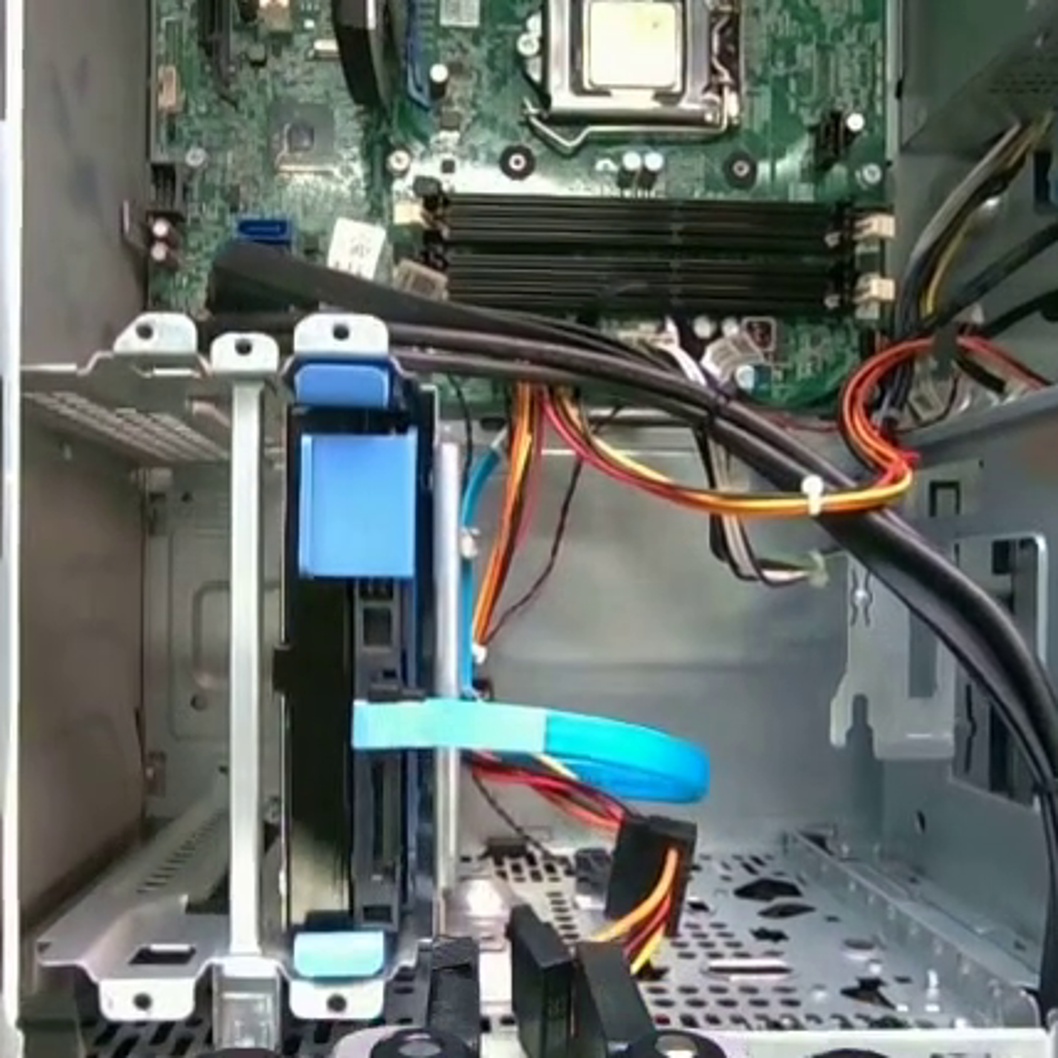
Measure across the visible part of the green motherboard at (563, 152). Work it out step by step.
True size ≈ 24.5 cm
Edge pixels: (154, 152), (886, 152)
Apparent size = 886 - 154 = 732 px
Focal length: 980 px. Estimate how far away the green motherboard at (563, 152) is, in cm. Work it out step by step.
Distance = focal length · true size / apparent size = 980 · 24.5 / 732 = 32.8 cm
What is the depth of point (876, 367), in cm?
29.9
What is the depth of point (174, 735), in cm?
33.2
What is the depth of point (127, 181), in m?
0.30
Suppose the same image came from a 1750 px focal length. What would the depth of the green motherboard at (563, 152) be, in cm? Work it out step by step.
Distance = focal length · true size / apparent size = 1750 · 24.5 / 732 = 58.6 cm
